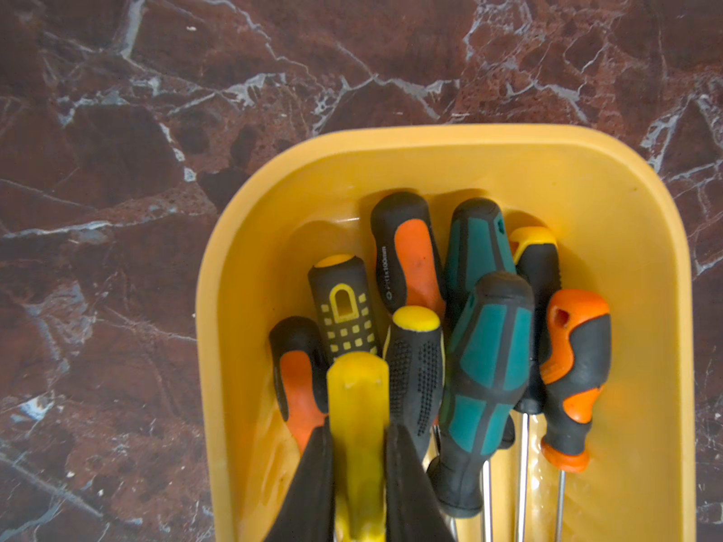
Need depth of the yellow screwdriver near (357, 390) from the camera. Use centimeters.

about 8.2 centimeters

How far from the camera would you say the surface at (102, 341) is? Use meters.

about 0.139 meters

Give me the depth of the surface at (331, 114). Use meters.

about 0.151 meters

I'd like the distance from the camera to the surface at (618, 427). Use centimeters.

about 13.3 centimeters

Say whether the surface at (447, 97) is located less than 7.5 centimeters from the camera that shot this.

nope

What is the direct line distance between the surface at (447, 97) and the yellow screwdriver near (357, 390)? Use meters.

about 0.147 meters

